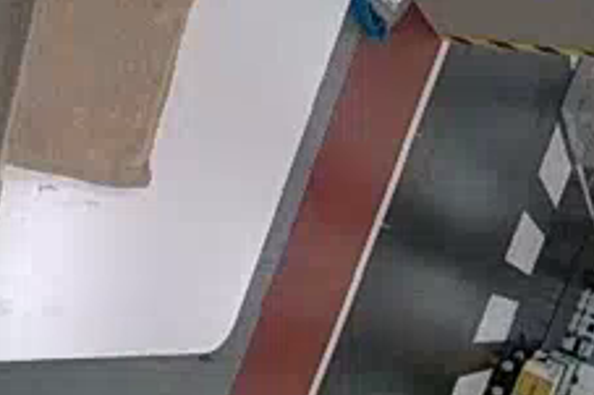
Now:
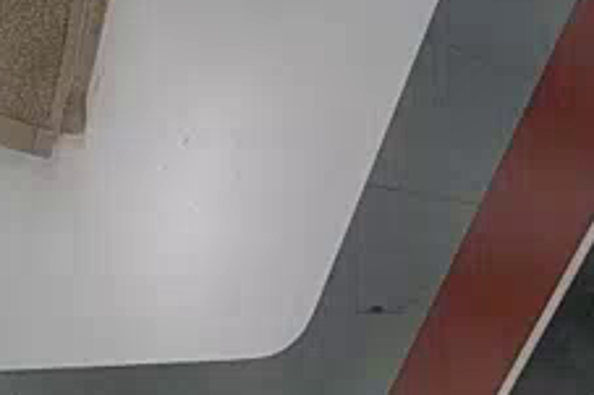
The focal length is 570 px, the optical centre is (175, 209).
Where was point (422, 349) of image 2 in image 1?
[238, 392]
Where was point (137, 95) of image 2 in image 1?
[166, 173]
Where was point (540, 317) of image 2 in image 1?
[321, 357]
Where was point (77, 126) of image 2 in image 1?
[144, 182]
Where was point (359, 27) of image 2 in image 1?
[270, 136]
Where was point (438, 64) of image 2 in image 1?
hidden
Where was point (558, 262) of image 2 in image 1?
[331, 310]
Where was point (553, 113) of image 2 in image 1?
[322, 191]
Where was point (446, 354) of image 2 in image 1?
out of view
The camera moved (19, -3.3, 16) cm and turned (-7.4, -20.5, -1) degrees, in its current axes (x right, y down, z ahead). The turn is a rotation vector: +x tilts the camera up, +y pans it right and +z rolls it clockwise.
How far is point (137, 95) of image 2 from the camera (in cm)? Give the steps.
Same point in image 1: (166, 173)
Lens distortion: small
Corrected for the turn = (166, 173) rotated by (7.4, 20.5, 1) degrees = (381, 94)
Disparity in x = 381 - 137 = 244 px
Pixels from centre = 381 - 175 = 206 px
Depth = (focal length × move right - pixels from centre × move ahead) / disparity = (570 × 19 - 206 × 16) / 244 = (10830 - 3296) / 244 = 7534 / 244 = 30.9 cm
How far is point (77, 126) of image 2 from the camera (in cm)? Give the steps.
Same point in image 1: (144, 182)
Lens distortion: small
Corrected for the turn = (144, 182) rotated by (7.4, 20.5, 1) degrees = (356, 105)
Disparity in x = 356 - 77 = 279 px
Pixels from centre = 356 - 175 = 181 px
Depth = (focal length × move right - pixels from centre × move ahead) / disparity = (570 × 19 - 181 × 16) / 279 = (10830 - 2896) / 279 = 7934 / 279 = 28.4 cm
